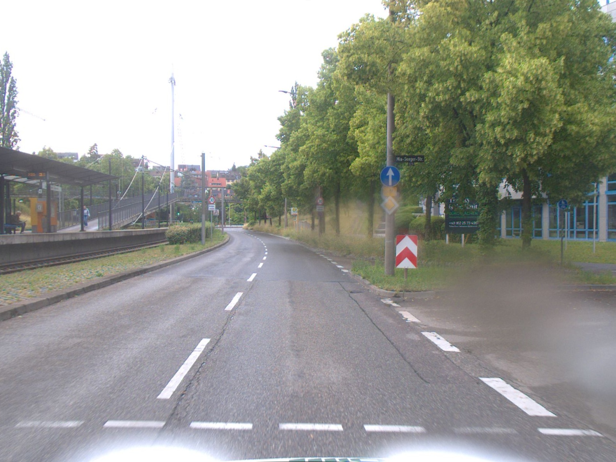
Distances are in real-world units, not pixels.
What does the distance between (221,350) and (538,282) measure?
1143 centimetres

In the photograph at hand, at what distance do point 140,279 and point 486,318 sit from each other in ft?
34.1

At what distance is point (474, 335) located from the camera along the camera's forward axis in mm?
9690

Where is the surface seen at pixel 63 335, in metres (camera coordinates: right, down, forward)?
(-3.43, 1.39, 8.70)

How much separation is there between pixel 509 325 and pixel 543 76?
18.0 feet

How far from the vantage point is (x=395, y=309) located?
12.6m

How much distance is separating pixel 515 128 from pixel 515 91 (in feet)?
3.14

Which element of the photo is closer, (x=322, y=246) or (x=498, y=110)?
(x=498, y=110)

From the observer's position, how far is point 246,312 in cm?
1160

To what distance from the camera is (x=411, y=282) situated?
16.6 metres

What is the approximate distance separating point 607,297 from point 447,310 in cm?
537

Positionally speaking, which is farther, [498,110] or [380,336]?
[498,110]

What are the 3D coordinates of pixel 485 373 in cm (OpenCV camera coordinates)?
(202, 154, 710)

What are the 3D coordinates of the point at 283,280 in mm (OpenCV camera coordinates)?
(-761, 1460, 19232)

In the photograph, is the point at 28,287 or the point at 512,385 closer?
the point at 512,385

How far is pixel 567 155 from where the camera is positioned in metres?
16.0

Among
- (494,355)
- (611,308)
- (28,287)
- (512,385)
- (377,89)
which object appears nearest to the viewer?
(512,385)

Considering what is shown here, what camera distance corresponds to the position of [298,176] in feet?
144

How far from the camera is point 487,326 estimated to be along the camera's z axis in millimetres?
10541

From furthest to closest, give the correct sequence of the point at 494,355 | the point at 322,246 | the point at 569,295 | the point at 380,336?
1. the point at 322,246
2. the point at 569,295
3. the point at 380,336
4. the point at 494,355

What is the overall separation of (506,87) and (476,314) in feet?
15.8

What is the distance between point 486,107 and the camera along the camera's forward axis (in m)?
14.7

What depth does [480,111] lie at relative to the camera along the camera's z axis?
14.8m
